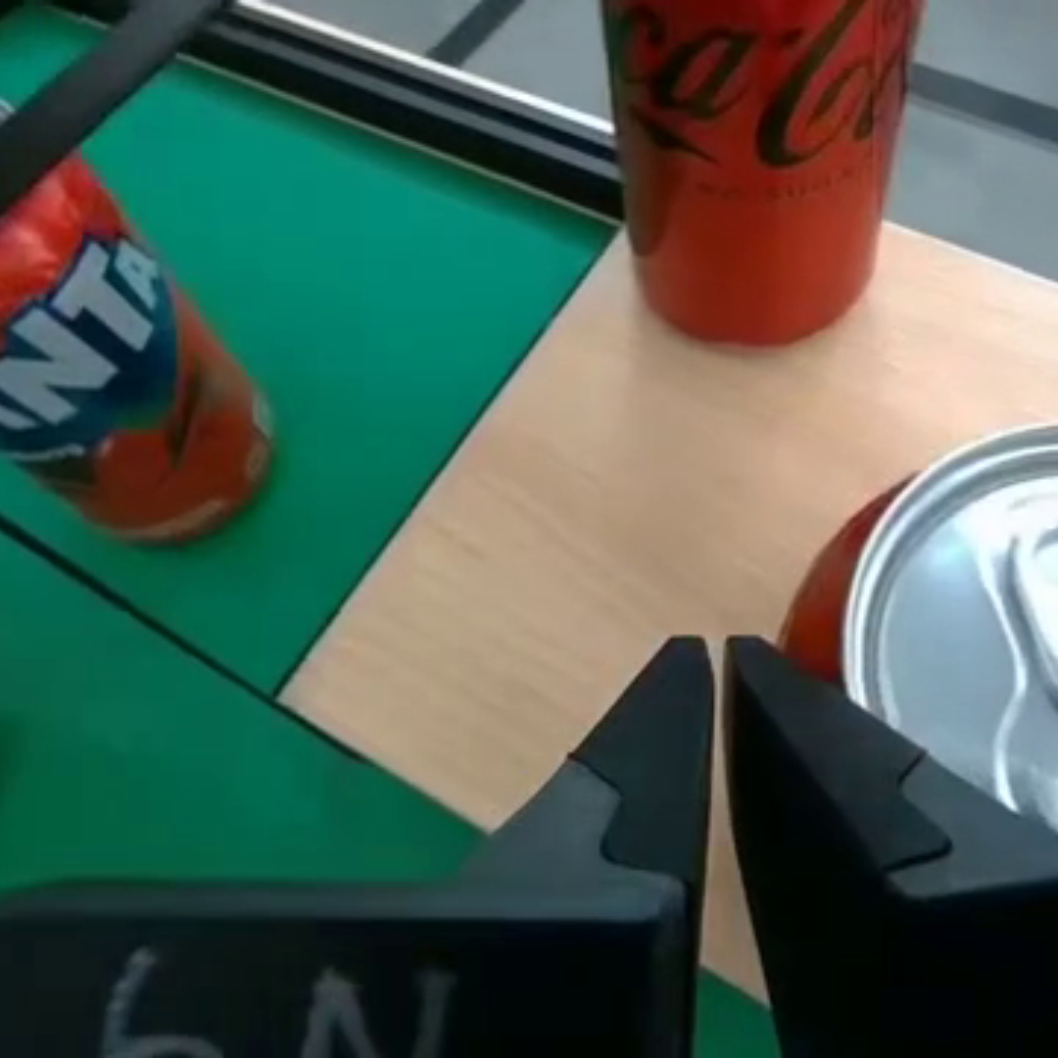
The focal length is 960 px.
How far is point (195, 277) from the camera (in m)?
0.343
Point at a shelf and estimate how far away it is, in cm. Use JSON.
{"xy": [559, 504], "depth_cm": 24.2}
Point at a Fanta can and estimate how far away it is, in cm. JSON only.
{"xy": [30, 295], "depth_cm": 20.4}
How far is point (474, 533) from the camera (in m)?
0.240
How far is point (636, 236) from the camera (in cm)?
24.0
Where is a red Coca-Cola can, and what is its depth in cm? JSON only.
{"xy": [753, 148], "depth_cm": 19.0}
